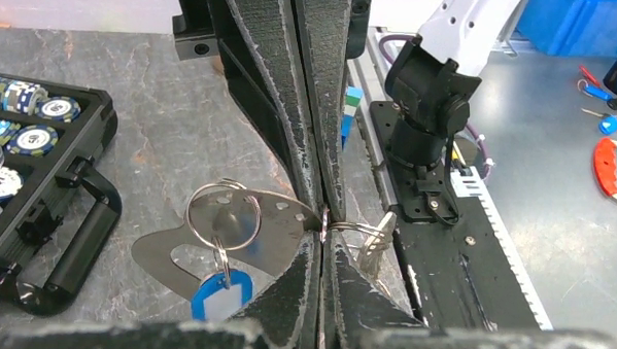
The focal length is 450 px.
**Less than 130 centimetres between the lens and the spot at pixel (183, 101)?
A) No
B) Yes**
B

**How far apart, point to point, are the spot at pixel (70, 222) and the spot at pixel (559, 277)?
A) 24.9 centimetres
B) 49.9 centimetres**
B

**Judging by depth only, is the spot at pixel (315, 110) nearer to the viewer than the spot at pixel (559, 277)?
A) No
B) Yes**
B

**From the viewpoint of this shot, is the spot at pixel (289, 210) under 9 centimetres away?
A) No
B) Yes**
A

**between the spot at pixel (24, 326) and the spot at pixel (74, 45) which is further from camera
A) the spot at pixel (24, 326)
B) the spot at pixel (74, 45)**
B

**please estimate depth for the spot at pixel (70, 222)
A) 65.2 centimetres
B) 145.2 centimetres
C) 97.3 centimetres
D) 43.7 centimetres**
D

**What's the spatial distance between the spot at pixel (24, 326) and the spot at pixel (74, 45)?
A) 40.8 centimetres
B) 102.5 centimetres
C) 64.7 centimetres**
A

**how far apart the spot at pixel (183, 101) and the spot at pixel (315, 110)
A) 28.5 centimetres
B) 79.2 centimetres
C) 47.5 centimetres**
C

